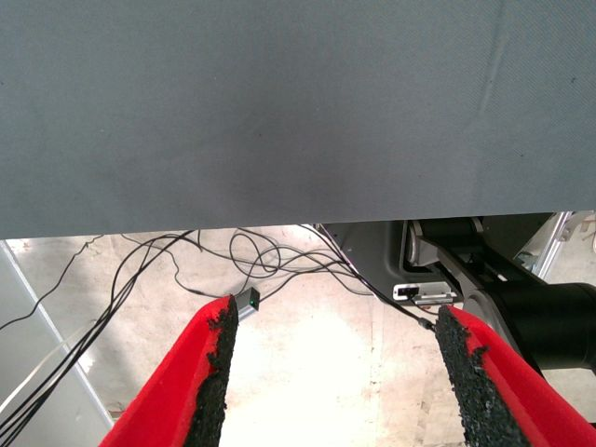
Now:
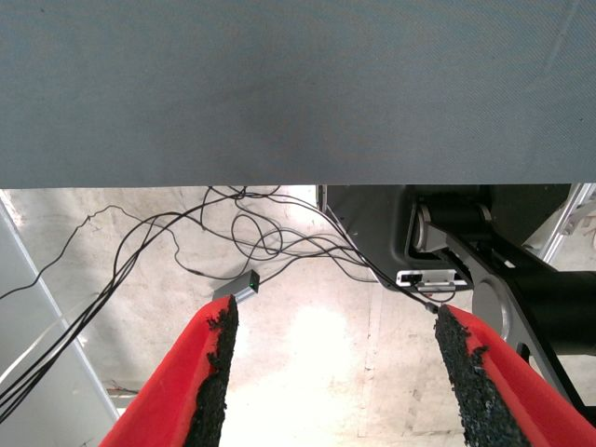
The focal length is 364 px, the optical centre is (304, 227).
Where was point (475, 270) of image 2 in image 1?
[465, 285]
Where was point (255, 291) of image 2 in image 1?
[256, 309]
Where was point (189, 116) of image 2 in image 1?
[146, 170]
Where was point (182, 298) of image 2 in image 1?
[183, 318]
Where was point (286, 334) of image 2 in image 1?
[289, 350]
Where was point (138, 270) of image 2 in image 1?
[139, 292]
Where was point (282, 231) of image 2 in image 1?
[280, 248]
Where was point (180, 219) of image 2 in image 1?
[178, 240]
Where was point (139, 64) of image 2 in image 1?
[95, 126]
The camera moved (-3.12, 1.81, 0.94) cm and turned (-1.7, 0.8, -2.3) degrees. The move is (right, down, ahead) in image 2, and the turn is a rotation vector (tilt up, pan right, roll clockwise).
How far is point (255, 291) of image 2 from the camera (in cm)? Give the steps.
Same point in image 1: (256, 309)
Lens distortion: small
Corrected for the turn = (256, 309) rotated by (1.7, -0.8, 2.3) degrees = (248, 296)
Disparity in x = 248 - 255 = -7 px, too small to triangulate
Depth: about 135.5 cm
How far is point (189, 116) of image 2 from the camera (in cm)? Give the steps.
Same point in image 1: (146, 170)
Lens distortion: small
Corrected for the turn = (146, 170) rotated by (1.7, -0.8, 2.3) degrees = (142, 152)
Disparity in x = 142 - 189 = -47 px
Pixels from centre = 142 - 304 = -162 px
Depth = (focal length * move right - pixels from centre * move ahead) / disparity = (364 * (-3.12) - (-162) * 0.94) / (-47) = (-1135.68 - (-152.28)) / (-47) = -983.4 / (-47) = 20.9 cm
